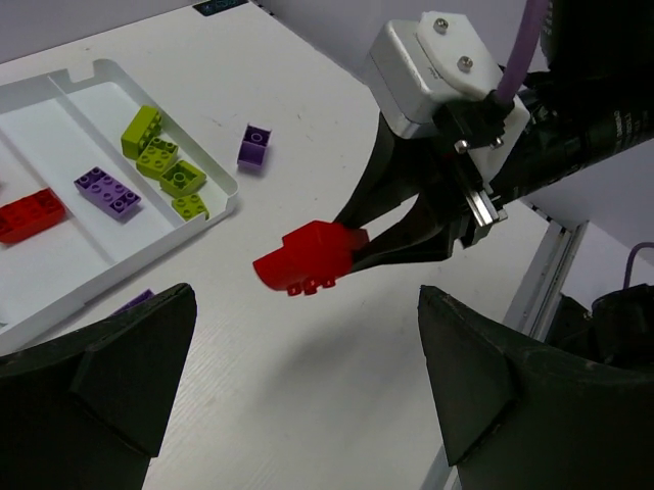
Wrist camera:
(1) Which horizontal direction, as seen in the wrist camera image, should the red lego at pixel x=31, y=214 be moved so it's aligned with the gripper?
Solution: right
(2) Which lateral side of the purple lego at pixel x=96, y=186, as seen in the photo, are the fingertips on?
Solution: right
(3) In the frame, is the red lego at pixel x=31, y=214 to the right or to the left of the yellow-green brick at pixel x=144, y=127?
Solution: left
(4) Would advancing the gripper 6.2 inches along its pointing direction leave the fingertips short of the point level with the yellow-green brick at pixel x=144, y=127? (Y/N)
Solution: Y
(5) vertically in the picture, does the yellow-green brick at pixel x=144, y=127 go down or up to reach the red lego at pixel x=31, y=214?
Solution: down
